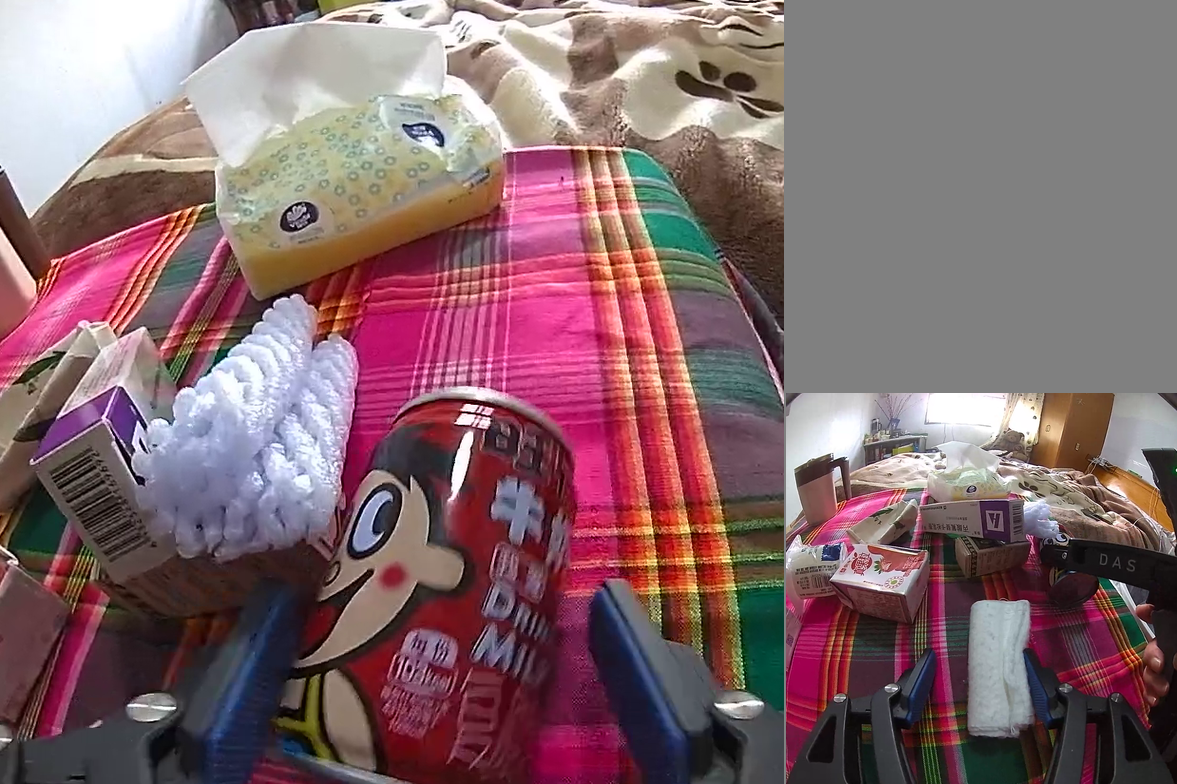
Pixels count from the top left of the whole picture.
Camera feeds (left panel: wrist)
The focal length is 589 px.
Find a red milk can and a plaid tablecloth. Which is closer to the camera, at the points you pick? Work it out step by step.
Red milk can: at (451, 586), depth: about 10.3 cm
Plaid tablecloth: at (592, 346), depth: about 19.6 cm
Depths: 10.3 < 19.6
Closer to the camera: red milk can
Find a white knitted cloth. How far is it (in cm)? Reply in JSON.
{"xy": [250, 460], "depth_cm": 10.7}
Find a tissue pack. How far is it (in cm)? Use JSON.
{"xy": [355, 196], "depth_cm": 23.5}
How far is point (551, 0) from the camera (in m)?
0.857
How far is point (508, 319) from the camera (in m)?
0.216
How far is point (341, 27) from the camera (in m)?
0.231
